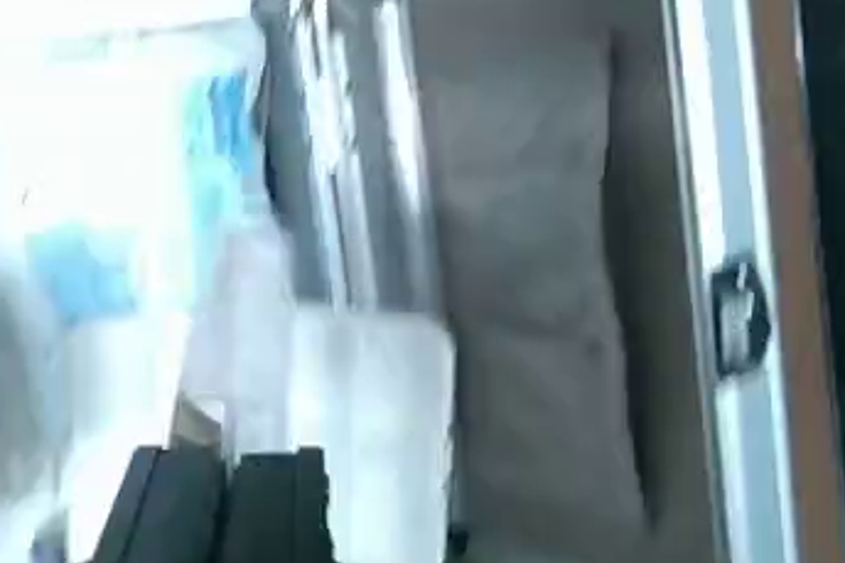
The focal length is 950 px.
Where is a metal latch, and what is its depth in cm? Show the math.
Pixel: (740, 315)
Edge pixels: (734, 260), (747, 370)
Apparent size = sqrt((747 - 734)**2 + (370 - 260)**2) = 111 px
True size ~ 3.1 cm
Depth = focal length * true size / apparent size = 950 * 3.1 / 111 = 26.5 cm
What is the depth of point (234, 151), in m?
0.39
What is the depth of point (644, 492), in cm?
31.6
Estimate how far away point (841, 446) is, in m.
0.77
